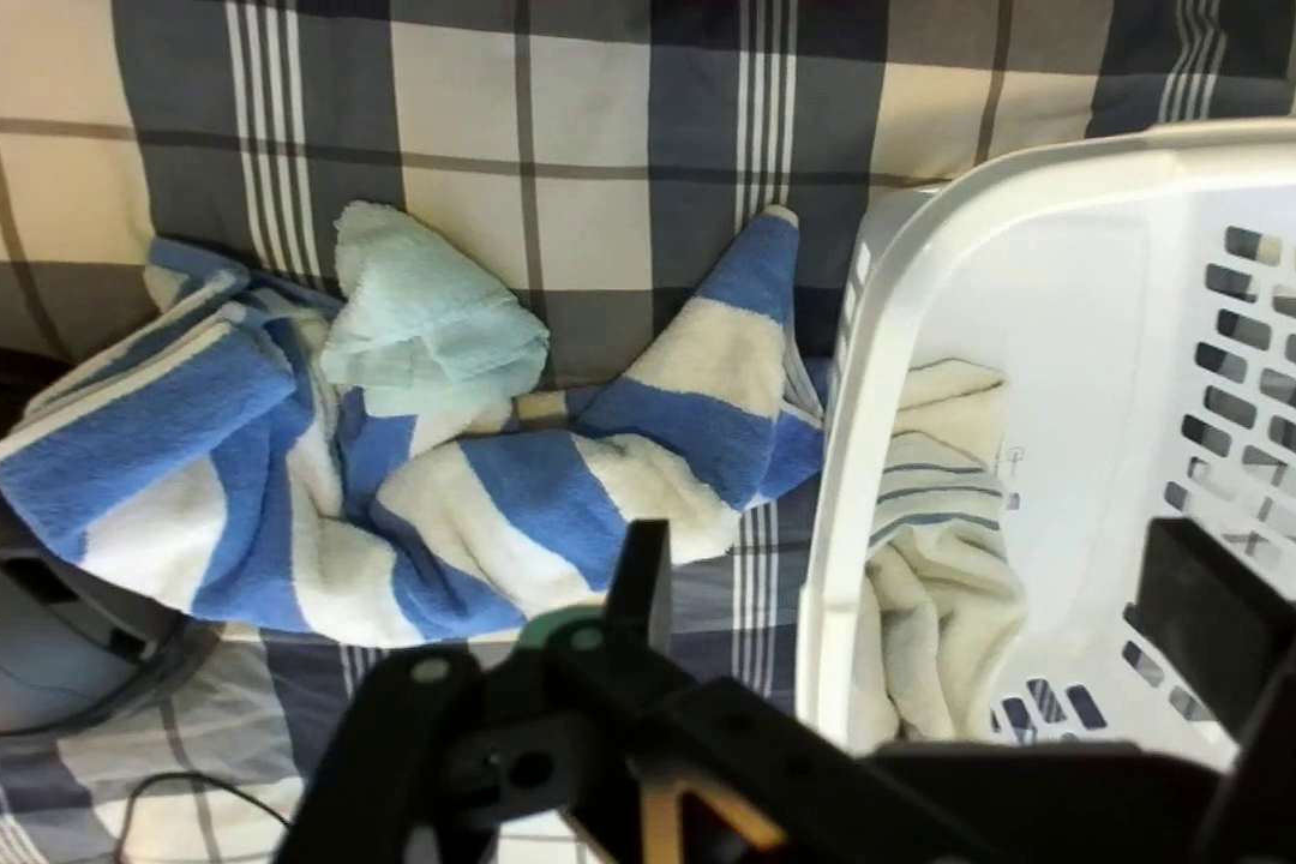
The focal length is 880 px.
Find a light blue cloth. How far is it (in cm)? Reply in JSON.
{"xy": [438, 343], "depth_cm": 56.9}
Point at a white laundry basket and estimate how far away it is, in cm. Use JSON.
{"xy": [1223, 283], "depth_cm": 65.4}
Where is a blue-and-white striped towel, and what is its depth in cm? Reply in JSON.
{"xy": [294, 514], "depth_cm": 58.2}
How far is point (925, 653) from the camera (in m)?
0.622
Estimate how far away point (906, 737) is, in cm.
61.5
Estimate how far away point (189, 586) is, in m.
0.553
